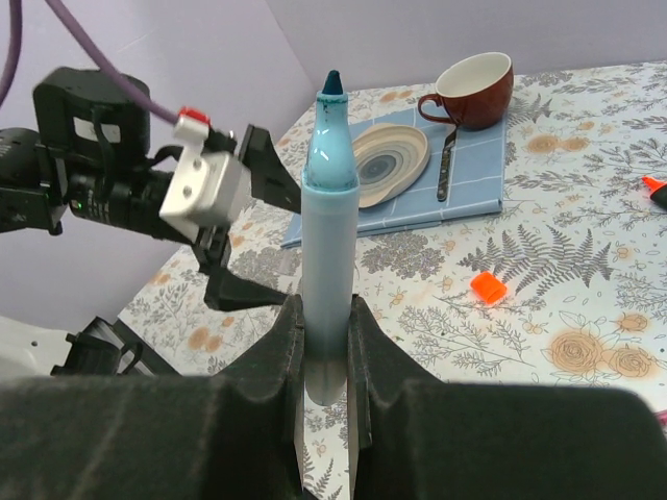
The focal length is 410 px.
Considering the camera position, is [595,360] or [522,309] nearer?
[595,360]

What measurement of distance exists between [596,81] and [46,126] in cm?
68.3

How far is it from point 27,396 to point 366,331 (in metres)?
0.081

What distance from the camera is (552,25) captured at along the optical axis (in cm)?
61.4

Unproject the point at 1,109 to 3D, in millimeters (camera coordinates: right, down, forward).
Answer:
(-520, -227, 634)

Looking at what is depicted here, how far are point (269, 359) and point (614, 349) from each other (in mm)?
379

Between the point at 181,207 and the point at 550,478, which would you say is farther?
the point at 181,207

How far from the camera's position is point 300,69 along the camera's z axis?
1018mm

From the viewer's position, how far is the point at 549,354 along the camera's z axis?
1.242 ft

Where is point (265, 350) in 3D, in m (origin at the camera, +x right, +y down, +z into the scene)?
(-0.016, 0.022, 0.094)

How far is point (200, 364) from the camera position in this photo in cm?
58.9

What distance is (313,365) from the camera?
12.5cm

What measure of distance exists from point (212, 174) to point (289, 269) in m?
0.376

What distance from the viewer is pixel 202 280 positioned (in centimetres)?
73.0

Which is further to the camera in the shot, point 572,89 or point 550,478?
point 572,89

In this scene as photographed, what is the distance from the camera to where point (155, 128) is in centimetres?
80.5

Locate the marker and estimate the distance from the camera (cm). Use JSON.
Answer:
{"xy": [329, 208], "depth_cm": 9.8}

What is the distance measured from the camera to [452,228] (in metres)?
0.535
